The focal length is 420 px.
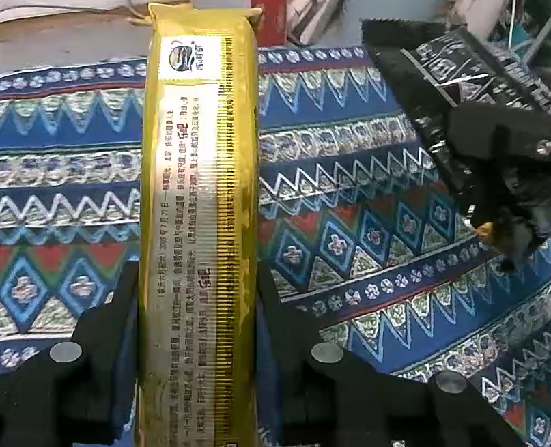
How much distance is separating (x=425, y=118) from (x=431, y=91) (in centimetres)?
1.0

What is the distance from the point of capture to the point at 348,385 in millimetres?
78

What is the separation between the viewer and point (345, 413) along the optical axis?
70mm

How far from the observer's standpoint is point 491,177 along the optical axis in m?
0.139

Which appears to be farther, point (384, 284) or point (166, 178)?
point (384, 284)

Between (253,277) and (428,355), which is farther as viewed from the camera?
(428,355)

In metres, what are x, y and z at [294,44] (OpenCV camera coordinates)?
(0.055, -0.406, 0.900)

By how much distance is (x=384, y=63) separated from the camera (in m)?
0.141

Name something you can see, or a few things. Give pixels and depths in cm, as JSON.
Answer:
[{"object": "long gold snack packet", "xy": [199, 224], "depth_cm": 10.6}]

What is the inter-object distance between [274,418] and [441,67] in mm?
126

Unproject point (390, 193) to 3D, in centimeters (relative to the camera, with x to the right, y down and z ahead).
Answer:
(9.7, -2.3, 34.2)

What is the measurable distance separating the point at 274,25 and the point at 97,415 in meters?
0.798

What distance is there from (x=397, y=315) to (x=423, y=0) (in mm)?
697

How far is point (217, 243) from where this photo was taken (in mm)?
106

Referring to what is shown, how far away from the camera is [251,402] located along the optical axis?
0.330 feet

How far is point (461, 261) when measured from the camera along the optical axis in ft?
1.095

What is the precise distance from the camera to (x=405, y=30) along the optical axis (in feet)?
0.462

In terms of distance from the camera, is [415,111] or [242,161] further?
[415,111]
